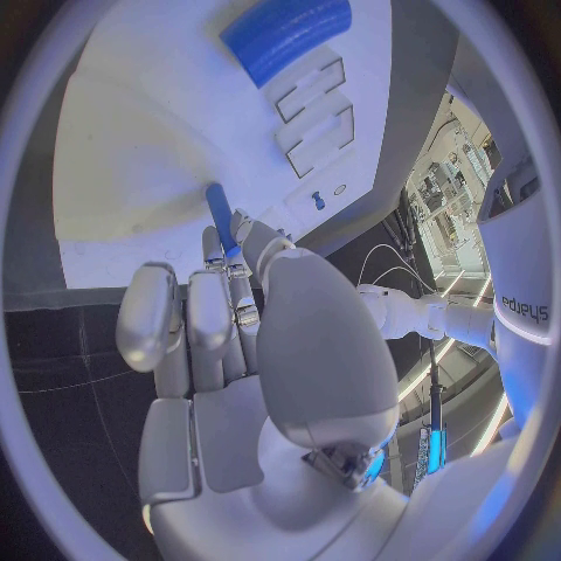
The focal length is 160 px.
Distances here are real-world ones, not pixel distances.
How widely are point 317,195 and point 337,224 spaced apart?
0.217 meters

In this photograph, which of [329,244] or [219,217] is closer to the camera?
[219,217]

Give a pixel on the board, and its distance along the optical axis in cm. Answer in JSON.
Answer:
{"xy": [152, 177], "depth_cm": 9.2}

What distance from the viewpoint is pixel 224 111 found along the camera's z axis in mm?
82

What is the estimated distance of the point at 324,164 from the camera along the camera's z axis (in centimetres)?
16.6

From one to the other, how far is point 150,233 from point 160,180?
6.1 centimetres

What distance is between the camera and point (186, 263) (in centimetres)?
22.7

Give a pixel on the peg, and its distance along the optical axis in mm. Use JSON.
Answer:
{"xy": [220, 219], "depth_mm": 127}

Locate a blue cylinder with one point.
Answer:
(286, 33)

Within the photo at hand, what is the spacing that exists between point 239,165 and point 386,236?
2.448ft

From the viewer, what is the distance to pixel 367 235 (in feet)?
2.171

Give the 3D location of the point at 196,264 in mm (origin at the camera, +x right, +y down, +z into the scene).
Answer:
(-131, -20, 247)

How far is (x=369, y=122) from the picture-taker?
0.415 ft

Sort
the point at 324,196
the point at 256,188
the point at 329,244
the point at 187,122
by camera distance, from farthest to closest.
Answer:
the point at 329,244 > the point at 324,196 > the point at 256,188 > the point at 187,122

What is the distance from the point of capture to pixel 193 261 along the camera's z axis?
0.232 metres

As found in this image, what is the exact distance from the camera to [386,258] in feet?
2.054

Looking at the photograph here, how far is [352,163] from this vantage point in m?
0.183

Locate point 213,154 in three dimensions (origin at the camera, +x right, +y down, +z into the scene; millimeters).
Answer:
(-50, -81, 107)

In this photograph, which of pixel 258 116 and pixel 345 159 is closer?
pixel 258 116

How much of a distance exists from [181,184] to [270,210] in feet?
0.407
